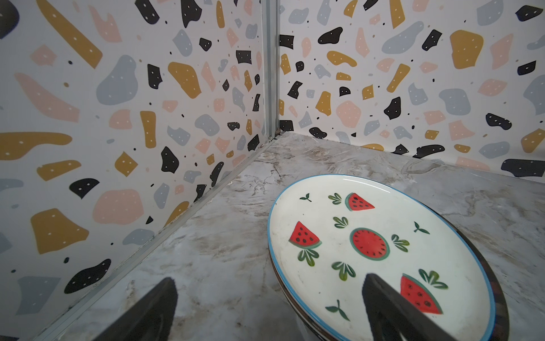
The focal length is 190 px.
The spot at pixel (178, 22) closer than the spot at pixel (213, 299)?
no
The spot at pixel (420, 281) closer than the spot at pixel (116, 222)?
yes
The spot at pixel (203, 225) closer than the spot at pixel (259, 178)?
yes
What depth does the camera see the spot at pixel (189, 13) at?
about 11.6 inches
How distant is the spot at pixel (213, 299) from the spot at pixel (189, 13)?
about 14.7 inches
